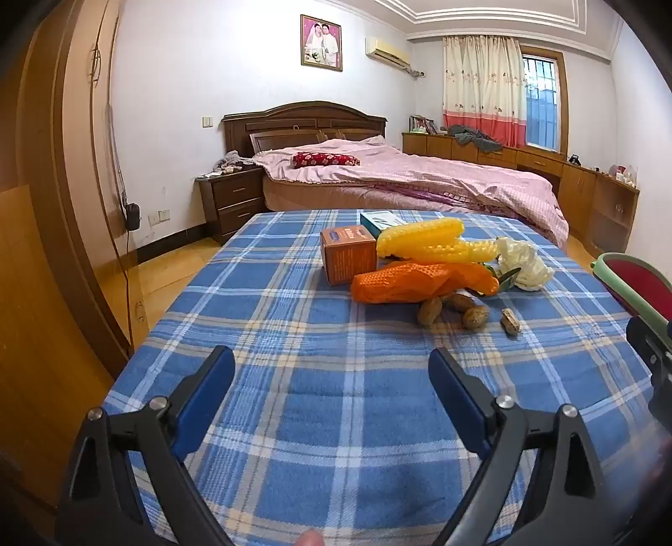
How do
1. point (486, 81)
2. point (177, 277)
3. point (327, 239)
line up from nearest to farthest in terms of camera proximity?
point (327, 239)
point (177, 277)
point (486, 81)

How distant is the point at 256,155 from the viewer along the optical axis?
6.023 ft

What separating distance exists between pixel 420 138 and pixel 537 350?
375.1 centimetres

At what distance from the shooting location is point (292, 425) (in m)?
0.128

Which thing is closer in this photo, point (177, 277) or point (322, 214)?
point (322, 214)

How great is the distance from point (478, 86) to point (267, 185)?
3.143 meters

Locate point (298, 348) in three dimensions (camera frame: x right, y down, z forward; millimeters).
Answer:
(-25, 52, 182)

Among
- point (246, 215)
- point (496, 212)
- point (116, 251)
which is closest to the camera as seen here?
point (116, 251)

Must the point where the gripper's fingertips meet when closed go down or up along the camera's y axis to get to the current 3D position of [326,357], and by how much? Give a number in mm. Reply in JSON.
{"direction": "down", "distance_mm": 21}

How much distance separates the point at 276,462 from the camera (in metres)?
0.107

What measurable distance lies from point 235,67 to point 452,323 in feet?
7.850

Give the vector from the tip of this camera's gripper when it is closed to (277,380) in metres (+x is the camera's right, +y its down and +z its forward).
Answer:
(-0.036, 0.032, 0.026)

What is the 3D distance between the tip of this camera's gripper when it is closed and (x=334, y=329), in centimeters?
6.9

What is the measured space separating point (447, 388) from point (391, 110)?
3.757 meters

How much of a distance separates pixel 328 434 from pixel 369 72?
352.5 centimetres

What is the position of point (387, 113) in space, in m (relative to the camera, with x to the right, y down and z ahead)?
(0.739, -2.209, 2.922)

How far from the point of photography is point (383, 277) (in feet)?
0.643

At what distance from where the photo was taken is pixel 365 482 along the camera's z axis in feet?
0.316

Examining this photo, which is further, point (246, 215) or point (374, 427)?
point (246, 215)

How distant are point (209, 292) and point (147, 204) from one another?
1.860 metres

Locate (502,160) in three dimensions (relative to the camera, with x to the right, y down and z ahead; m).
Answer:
(2.056, -1.414, 2.393)

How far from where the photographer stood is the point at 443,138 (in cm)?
287.5

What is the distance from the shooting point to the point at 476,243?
0.196m

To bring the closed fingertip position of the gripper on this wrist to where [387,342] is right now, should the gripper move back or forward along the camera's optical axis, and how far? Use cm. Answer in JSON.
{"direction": "forward", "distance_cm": 5.3}

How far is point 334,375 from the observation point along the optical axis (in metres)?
0.160

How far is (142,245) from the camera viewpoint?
5.193 ft

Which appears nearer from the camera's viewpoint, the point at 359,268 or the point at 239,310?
the point at 239,310
